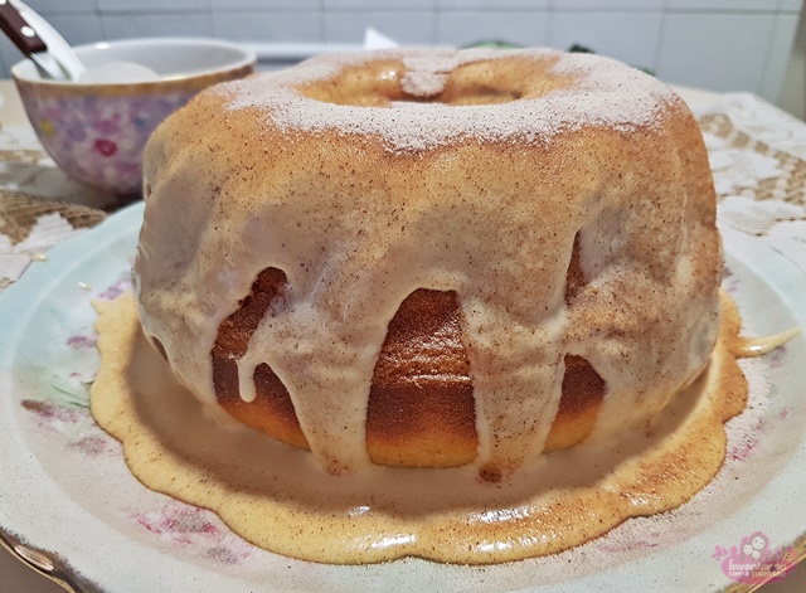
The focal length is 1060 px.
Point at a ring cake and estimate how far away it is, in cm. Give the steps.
Location: (431, 256)
Edge pixels: (139, 256), (718, 256)
Size in pixels = 718 - 139 = 579 px
True size ≈ 21.4 cm
Distance = focal length · true size / size in pixels = 1060 · 21.4 / 579 = 39.2 cm
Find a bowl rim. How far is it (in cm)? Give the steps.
Location: (141, 42)
Edge pixels: (10, 69), (255, 52)
Size in pixels = √((255 - 10)² + (69 - 52)²) = 246 px
True size ≈ 14.2 cm
Distance = focal length · true size / size in pixels = 1060 · 14.2 / 246 = 61.2 cm
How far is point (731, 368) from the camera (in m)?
0.447
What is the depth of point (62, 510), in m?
0.376
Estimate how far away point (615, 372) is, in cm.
39.3
